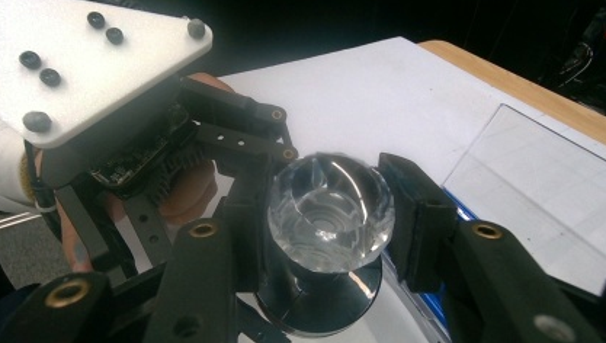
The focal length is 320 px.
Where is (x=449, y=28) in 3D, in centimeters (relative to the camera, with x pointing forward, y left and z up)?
(132.0, -61.7, 60.2)

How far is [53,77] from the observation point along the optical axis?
0.278ft

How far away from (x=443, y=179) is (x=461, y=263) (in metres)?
0.265

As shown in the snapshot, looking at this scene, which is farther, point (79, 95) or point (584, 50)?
point (584, 50)

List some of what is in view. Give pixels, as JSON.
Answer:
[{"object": "clear faceted knob", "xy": [327, 204]}]

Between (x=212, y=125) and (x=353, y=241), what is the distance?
9.4 centimetres

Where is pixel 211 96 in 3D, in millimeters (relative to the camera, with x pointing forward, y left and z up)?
(146, 42, 35)

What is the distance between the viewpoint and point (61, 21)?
89mm

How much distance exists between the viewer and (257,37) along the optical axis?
3.419 ft

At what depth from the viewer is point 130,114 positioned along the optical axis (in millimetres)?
125

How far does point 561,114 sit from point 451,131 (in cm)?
18.2

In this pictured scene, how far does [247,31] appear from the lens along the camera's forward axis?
39.75 inches

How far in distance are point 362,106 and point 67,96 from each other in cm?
35.1

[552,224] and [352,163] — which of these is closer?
[352,163]

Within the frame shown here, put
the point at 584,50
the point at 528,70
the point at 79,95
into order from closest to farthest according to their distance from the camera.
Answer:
the point at 79,95 → the point at 528,70 → the point at 584,50

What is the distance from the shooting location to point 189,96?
143mm

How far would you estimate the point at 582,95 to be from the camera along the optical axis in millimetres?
1621

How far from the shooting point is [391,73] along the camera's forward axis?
466 mm
